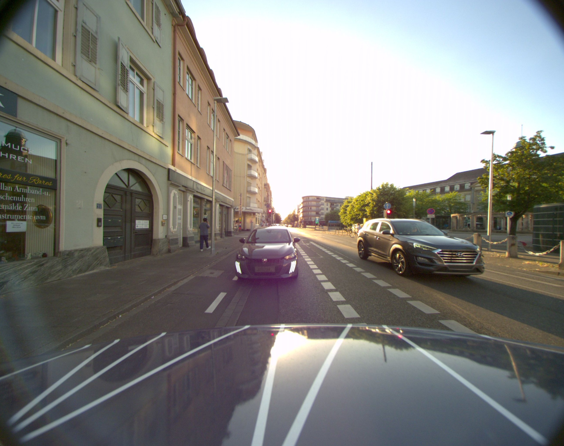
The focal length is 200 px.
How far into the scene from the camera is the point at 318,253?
10716mm

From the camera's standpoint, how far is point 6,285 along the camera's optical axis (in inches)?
146

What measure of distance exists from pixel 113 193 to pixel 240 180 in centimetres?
3134

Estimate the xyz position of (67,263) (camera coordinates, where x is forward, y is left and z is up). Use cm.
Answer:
(477, 518, -93)

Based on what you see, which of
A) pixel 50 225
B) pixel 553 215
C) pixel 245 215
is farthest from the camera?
pixel 245 215

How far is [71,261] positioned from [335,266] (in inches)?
301

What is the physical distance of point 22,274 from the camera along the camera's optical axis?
12.9 feet

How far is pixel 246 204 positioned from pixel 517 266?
34.2 metres

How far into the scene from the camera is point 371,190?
29.0m

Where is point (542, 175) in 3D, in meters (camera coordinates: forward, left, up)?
(13.08, -17.11, 3.27)

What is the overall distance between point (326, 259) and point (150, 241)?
754 cm

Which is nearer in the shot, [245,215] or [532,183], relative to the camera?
[532,183]

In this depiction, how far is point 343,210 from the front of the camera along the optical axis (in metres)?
50.6

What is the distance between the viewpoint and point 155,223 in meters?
8.29

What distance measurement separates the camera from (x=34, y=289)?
13.5 ft

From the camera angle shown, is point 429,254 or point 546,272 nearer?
point 429,254

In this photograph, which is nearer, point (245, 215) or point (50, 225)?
point (50, 225)

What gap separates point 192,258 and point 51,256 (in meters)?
4.55

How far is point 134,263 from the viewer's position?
7216mm

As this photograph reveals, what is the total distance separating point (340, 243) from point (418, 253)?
1064 centimetres

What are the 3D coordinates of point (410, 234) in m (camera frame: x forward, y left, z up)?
(6.97, -4.47, -0.34)

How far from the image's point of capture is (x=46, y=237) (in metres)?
4.52

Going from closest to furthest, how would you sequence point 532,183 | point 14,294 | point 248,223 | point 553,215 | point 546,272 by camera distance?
point 14,294 → point 546,272 → point 553,215 → point 532,183 → point 248,223
